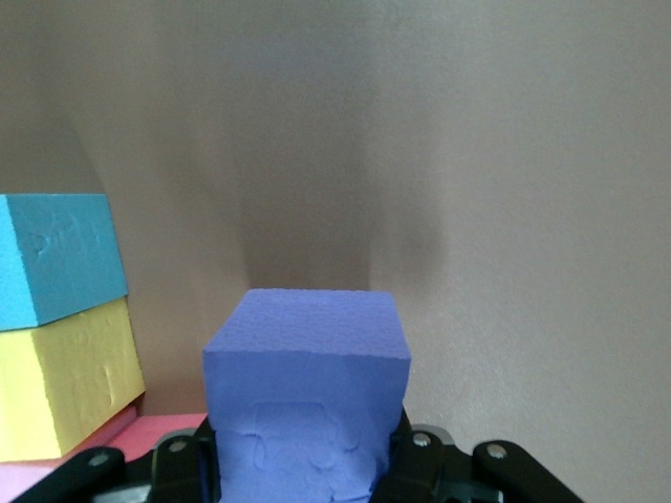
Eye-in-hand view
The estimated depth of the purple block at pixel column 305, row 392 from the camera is 11.5 cm.
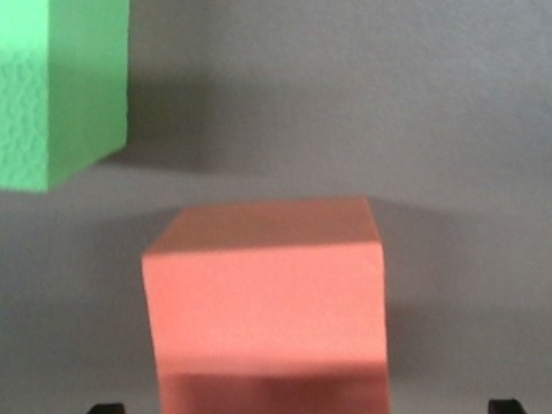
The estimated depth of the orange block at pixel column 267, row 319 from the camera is 15.8 cm.
